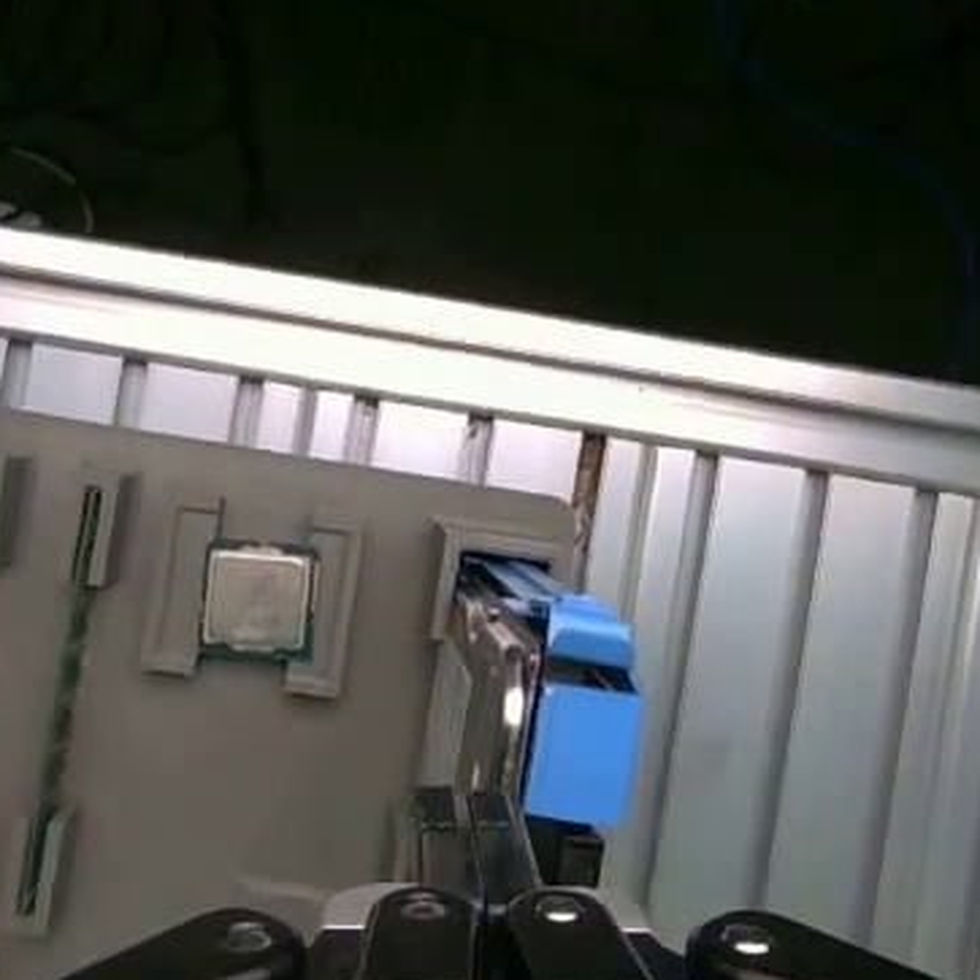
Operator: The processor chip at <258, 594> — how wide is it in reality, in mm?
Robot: 34 millimeters
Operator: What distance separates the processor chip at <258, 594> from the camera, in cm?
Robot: 34.5 centimeters
